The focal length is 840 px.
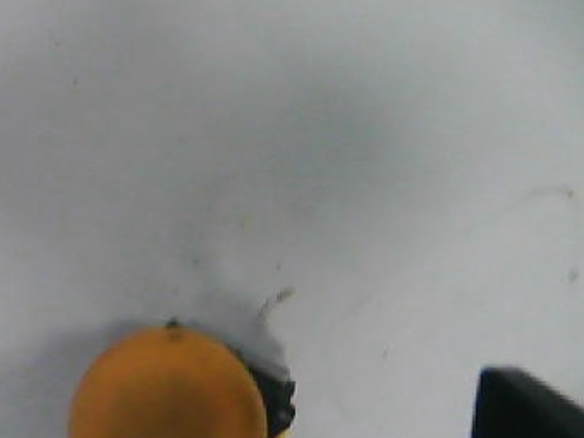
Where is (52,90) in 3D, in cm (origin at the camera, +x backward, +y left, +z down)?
(-24.6, 7.1, -3.8)

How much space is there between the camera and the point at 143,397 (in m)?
0.16

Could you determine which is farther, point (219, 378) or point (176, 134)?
point (176, 134)

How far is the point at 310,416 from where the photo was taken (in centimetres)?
23.5

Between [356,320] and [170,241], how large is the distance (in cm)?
5.7

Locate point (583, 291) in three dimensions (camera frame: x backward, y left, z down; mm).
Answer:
(-235, -77, 19)

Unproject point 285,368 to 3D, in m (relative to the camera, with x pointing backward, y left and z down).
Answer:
(-0.236, 0.002, 0.041)

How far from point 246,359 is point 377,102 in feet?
0.27

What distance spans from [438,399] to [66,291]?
10.8cm

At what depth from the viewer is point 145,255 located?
0.24m

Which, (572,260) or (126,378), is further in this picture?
(572,260)

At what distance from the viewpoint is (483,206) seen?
0.24 meters

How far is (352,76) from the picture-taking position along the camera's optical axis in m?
0.24

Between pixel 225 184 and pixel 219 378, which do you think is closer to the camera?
pixel 219 378

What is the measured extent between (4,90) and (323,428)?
0.441 feet

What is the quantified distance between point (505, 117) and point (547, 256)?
3.9 cm

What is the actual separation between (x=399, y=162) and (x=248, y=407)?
0.10m

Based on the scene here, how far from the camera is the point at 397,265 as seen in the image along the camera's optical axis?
237 mm

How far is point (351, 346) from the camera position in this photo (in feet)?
0.77

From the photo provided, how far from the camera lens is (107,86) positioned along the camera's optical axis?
0.24 meters

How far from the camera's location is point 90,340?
239 mm
